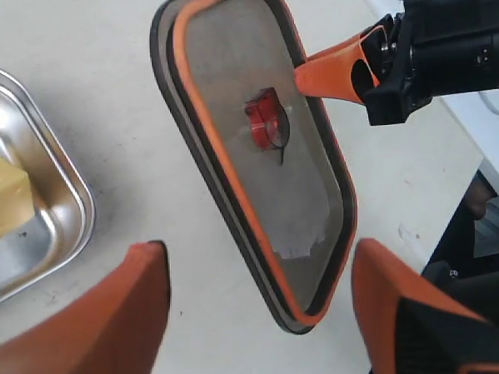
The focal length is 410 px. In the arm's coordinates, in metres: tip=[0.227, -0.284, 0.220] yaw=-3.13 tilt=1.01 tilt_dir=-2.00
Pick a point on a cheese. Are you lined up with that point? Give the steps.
Cheese: at (9, 199)
Going straight down, the gripper lands at: (73, 343)
Error right in the picture ≈ -0.062 m
Error up in the picture ≈ 0.077 m
Picture right, in the arm's axes = (cos(yaw), sin(yaw)) = (cos(-3.13), sin(-3.13)) = (-1.000, -0.012)
Picture up, in the arm's axes = (-sin(yaw), cos(yaw)) = (0.012, -1.000)
Move = error right · picture right + error up · picture up = -0.062 · (-1.000, -0.012) + 0.077 · (0.012, -1.000) = (0.063, -0.076) m
Target = tip + move = (0.227, -0.284) + (0.063, -0.076) = (0.290, -0.360) m
Distance to move = √(0.063² + (-0.076)²) = 0.099 m
Lined up (within 0.02 m)? 0.099 ≥ 0.02, so no
